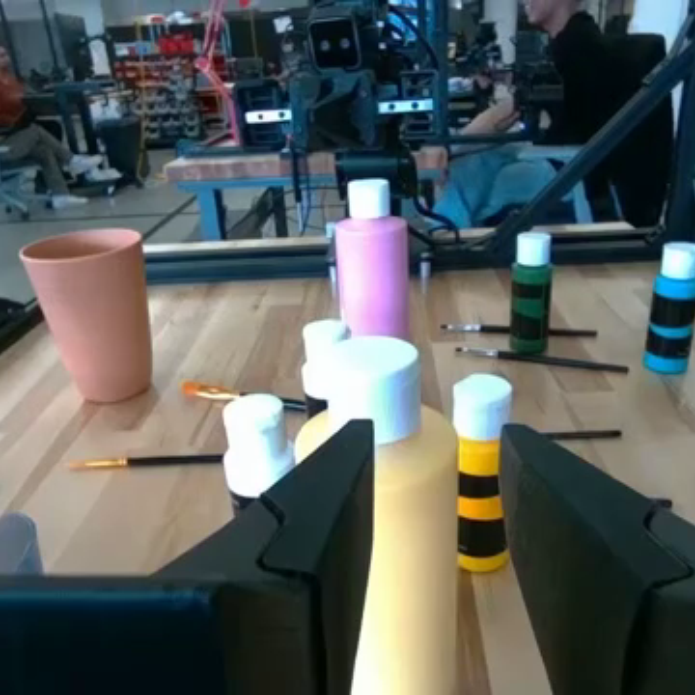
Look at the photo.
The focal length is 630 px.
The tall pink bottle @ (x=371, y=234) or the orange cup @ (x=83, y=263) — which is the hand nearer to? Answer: The tall pink bottle.
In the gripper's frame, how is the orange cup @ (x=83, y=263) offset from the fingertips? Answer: Left 8.6 inches, down 1.3 inches, forward 13.0 inches.
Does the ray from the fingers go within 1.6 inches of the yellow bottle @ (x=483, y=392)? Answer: Nope.
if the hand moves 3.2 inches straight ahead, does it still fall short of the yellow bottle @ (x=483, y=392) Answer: Yep.
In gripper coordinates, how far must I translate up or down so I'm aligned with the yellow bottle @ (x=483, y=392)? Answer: Down 2.3 inches.
